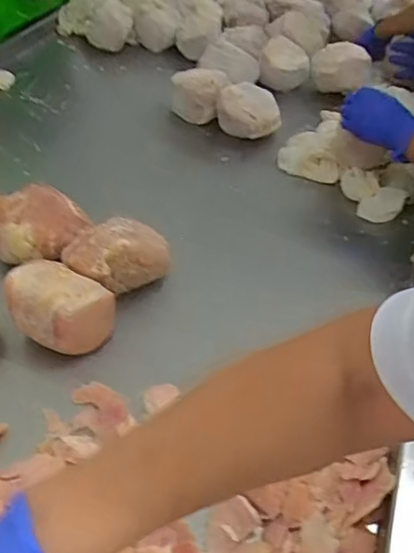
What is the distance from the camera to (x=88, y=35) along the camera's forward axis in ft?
4.913

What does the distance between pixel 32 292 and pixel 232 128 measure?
60.1 cm

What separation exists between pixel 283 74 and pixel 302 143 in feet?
1.083

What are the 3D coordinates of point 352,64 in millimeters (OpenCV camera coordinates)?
(309, -451, 1167)

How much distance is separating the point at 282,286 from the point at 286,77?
0.631 metres

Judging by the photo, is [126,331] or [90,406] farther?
[126,331]

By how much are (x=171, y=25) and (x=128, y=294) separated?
1044 mm

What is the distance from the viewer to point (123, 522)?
0.297 m

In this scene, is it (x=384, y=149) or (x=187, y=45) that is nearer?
(x=384, y=149)

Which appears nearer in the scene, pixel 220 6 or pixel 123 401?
pixel 123 401

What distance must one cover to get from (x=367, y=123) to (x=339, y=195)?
0.139 m

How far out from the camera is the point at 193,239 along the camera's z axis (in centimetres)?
101.6

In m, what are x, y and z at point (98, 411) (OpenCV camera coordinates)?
(-0.126, 0.155, 0.625)

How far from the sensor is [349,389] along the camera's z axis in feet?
1.044

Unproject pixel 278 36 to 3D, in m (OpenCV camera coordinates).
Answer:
(0.176, -0.591, 1.346)

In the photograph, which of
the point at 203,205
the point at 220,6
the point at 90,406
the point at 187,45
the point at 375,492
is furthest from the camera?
the point at 220,6

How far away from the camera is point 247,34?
1359mm

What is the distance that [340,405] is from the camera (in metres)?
0.317

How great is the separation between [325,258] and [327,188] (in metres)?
0.175

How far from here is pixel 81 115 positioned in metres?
1.160

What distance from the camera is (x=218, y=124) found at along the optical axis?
1132 millimetres

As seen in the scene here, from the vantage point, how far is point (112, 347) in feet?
2.380

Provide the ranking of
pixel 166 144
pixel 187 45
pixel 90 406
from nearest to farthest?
pixel 90 406
pixel 166 144
pixel 187 45
